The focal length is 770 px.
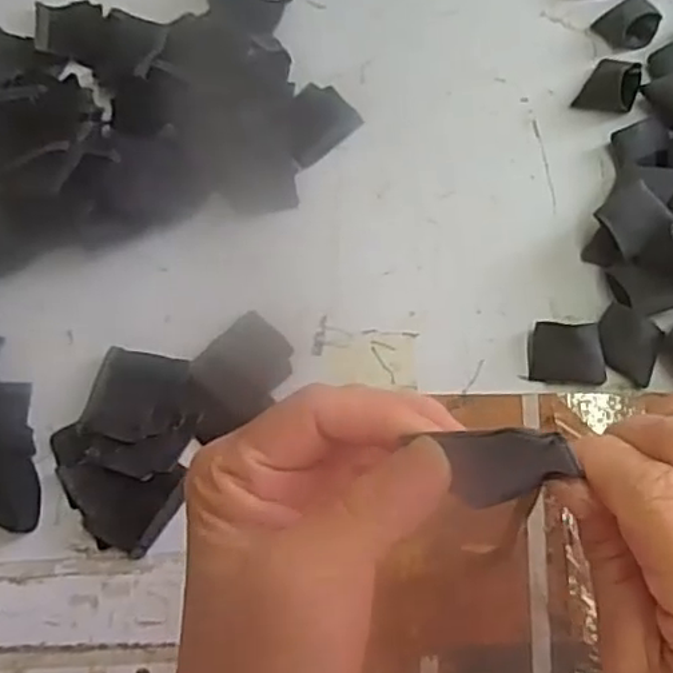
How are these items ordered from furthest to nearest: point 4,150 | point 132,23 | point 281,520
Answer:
point 132,23
point 4,150
point 281,520

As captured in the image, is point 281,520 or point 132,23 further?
point 132,23

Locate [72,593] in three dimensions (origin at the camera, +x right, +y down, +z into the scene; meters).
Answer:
(-0.138, 0.139, 0.442)

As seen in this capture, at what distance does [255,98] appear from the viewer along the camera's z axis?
0.533 meters

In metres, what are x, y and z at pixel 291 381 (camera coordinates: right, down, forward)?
(-0.023, 0.027, 0.467)

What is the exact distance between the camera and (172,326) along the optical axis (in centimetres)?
49.5

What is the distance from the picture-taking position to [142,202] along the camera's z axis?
1.682ft

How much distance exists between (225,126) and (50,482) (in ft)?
0.800

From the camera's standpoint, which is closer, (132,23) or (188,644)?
(188,644)

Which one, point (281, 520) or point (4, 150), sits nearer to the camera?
point (281, 520)

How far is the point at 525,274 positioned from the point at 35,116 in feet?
1.015

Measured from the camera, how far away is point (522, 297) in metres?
0.473

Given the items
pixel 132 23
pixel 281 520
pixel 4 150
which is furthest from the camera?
pixel 132 23

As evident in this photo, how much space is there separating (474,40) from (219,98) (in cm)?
18.5

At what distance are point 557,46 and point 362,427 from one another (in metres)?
0.426

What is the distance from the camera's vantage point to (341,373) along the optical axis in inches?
18.37

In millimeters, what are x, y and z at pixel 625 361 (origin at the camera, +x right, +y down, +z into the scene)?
(173, 15, 438)

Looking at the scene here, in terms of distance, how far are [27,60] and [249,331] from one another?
9.99 inches

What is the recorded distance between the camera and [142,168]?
0.515m

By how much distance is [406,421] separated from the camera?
0.213 metres

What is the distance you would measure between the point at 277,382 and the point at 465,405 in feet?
0.369

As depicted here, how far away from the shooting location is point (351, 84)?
21.45 inches

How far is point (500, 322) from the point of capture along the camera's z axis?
46.9 centimetres
